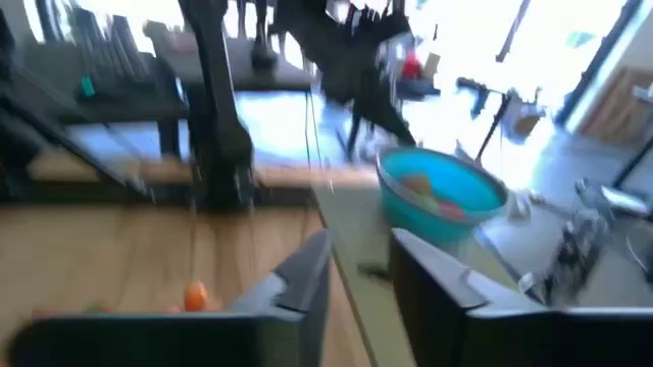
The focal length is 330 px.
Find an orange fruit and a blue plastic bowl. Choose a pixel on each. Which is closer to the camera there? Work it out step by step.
Orange fruit: pixel (196, 297), depth ≈ 45.7 cm
Blue plastic bowl: pixel (463, 184), depth ≈ 53.0 cm
Compare the depths: 45.7 < 53.0
Closer: orange fruit
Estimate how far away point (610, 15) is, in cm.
402.8
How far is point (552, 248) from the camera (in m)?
2.300
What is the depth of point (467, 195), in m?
0.521
